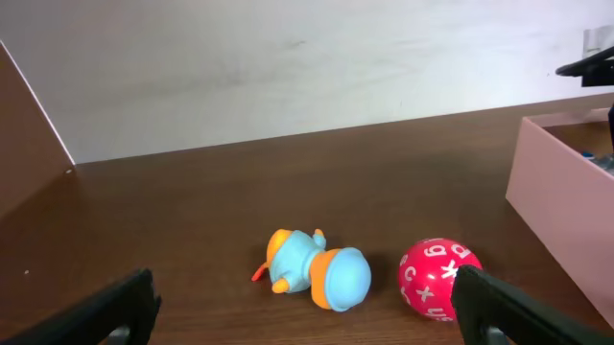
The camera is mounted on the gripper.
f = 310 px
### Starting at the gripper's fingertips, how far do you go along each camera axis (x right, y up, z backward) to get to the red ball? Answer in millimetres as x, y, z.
(95, -34, -142)

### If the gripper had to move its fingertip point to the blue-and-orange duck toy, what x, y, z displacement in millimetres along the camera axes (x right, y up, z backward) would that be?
(21, -46, -158)

